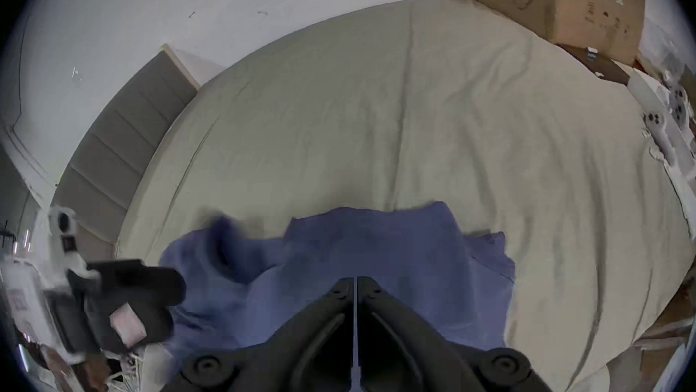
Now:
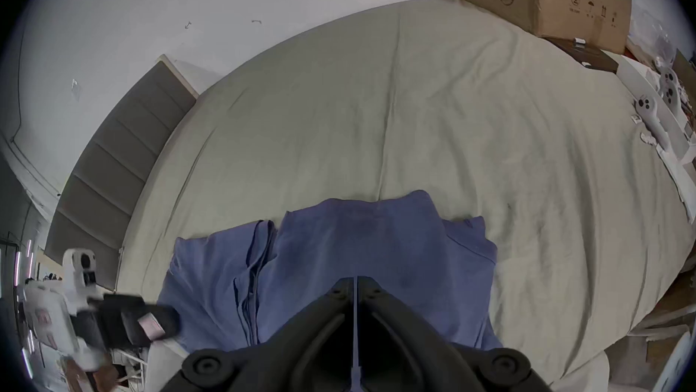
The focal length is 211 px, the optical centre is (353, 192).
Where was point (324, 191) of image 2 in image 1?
[332, 196]
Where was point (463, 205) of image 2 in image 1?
[481, 218]
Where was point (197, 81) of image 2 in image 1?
[199, 72]
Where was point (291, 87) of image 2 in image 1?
[297, 81]
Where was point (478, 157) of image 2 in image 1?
[497, 168]
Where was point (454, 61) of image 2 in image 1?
[470, 64]
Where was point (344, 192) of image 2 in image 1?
[356, 198]
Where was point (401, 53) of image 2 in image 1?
[414, 52]
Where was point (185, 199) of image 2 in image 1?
[183, 195]
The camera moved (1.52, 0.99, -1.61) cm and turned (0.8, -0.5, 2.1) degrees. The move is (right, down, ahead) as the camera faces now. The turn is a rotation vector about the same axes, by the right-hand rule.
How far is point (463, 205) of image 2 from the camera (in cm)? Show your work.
In image 1: (481, 218)
Lens distortion: too large to triangulate
Depth ≈ 18.6 cm
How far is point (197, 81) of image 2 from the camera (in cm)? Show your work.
In image 1: (199, 72)
Lens distortion: too large to triangulate
Depth ≈ 92.0 cm
